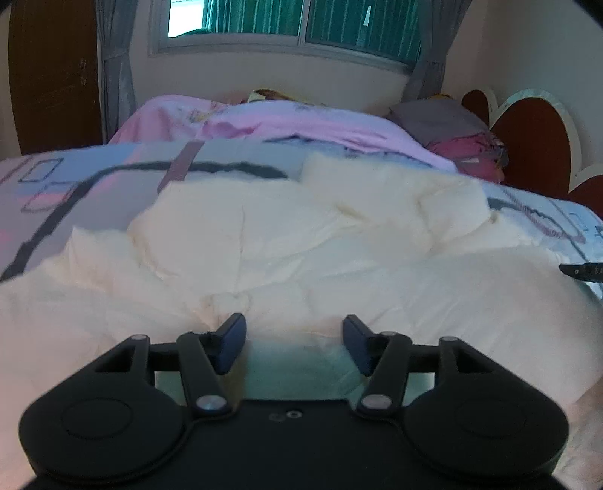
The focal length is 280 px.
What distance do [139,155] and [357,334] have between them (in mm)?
345

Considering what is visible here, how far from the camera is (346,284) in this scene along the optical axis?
0.168 metres

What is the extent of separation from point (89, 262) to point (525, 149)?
167.4 cm

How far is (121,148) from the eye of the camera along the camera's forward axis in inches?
12.40

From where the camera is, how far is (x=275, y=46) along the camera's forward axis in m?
1.211

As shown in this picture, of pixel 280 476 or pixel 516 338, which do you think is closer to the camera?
pixel 280 476

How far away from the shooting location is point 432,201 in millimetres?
264

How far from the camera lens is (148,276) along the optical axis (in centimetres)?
14.3

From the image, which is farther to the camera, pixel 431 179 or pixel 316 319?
pixel 431 179

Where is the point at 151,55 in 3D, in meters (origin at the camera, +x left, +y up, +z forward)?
(0.854, 1.129, 1.065)

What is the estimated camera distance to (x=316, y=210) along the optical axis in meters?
0.215

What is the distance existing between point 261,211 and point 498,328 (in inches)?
7.70

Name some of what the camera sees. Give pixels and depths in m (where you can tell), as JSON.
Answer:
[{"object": "brown wooden door", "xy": [52, 75]}, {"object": "grey pillow", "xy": [441, 117], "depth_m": 1.177}, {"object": "window", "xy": [286, 22]}, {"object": "pink blanket", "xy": [301, 124], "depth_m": 0.500}, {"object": "bed", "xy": [112, 176], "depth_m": 0.258}, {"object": "cream garment", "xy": [263, 241], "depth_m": 0.179}]

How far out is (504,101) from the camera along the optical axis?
3.770 feet

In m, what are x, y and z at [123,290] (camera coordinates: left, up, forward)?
(0.102, -0.018, 0.133)

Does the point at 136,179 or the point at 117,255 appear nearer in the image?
the point at 117,255

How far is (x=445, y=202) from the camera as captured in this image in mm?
264

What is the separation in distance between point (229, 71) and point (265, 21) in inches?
14.51
